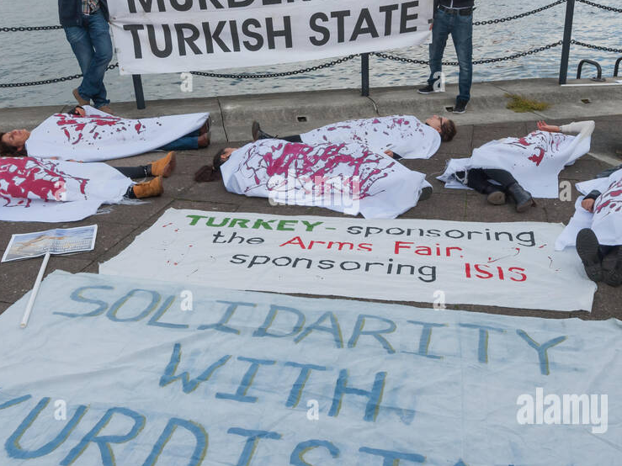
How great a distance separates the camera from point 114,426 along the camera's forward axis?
280cm

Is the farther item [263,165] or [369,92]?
[369,92]

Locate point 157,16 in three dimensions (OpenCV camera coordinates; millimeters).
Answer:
(-1816, -2572, 7574)

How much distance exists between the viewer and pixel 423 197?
16.9 ft

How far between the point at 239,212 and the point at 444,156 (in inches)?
92.9

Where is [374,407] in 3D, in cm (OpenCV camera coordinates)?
(29, 78, 286)

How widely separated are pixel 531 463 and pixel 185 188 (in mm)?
4038

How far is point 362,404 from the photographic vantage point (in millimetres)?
2877

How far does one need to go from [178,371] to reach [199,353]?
0.16 meters

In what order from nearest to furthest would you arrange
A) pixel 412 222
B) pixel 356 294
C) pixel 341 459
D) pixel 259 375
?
1. pixel 341 459
2. pixel 259 375
3. pixel 356 294
4. pixel 412 222

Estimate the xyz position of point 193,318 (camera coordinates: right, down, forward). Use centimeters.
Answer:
(-66, 48, 361)

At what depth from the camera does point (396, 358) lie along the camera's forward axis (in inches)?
125

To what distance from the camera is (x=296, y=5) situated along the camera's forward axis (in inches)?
303

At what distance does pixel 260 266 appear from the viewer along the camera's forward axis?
4205mm

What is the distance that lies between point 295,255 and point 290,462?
6.33 ft

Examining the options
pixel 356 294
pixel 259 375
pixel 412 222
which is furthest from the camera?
pixel 412 222

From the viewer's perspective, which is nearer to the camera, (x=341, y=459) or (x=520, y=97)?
(x=341, y=459)

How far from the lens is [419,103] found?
804 centimetres

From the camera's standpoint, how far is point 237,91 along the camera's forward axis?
17.2 m

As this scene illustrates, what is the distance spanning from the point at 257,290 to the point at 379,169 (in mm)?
1700

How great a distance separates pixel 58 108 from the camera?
8.17 meters

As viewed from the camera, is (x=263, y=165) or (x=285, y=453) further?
(x=263, y=165)

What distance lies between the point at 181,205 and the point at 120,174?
77 cm
